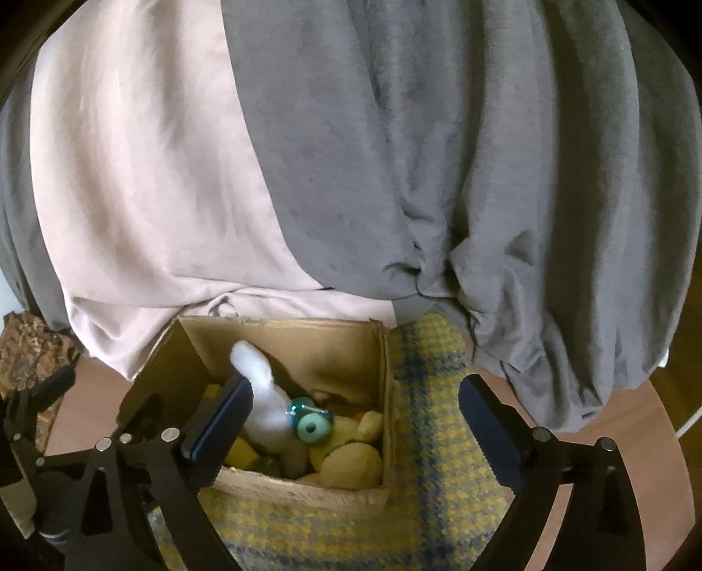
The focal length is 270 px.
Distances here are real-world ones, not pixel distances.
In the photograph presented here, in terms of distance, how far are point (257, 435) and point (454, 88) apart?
17.98 inches

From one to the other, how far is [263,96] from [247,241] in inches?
7.83

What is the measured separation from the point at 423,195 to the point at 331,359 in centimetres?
21.2

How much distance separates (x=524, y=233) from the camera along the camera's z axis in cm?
25.5

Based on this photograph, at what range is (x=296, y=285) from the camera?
16.81 inches

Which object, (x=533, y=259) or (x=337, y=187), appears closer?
(x=337, y=187)

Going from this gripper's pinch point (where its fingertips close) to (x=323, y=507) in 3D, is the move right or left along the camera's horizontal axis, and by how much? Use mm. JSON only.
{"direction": "left", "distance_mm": 28}

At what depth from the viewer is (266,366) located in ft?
0.810

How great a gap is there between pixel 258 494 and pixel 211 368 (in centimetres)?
18.0

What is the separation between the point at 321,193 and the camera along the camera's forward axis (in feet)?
0.949

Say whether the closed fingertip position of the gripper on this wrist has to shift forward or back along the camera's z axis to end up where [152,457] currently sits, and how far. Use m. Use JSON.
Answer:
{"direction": "back", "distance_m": 0.077}

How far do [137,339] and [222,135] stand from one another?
34.3 centimetres

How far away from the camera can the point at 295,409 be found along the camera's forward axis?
0.796 ft

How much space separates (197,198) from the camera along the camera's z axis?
0.272 metres

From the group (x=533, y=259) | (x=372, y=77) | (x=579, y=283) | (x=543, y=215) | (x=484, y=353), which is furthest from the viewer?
(x=484, y=353)

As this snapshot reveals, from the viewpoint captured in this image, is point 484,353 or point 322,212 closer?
point 322,212

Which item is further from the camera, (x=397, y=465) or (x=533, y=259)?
(x=533, y=259)

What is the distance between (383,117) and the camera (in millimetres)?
224

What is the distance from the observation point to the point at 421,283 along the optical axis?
0.389 metres

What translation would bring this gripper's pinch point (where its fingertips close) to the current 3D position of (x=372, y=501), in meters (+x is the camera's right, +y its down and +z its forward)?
(0.010, 0.095, 0.014)

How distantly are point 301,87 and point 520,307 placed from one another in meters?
0.377

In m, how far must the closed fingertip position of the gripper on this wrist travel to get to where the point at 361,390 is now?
0.187

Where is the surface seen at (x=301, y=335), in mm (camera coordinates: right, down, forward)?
(-52, 33, 256)

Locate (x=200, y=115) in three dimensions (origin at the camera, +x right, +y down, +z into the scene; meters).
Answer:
(-0.199, -0.239, 0.244)

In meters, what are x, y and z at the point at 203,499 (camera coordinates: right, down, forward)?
(-0.181, 0.235, 0.219)

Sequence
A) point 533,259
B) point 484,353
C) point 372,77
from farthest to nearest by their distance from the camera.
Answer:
point 484,353 → point 533,259 → point 372,77

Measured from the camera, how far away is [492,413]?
78 mm
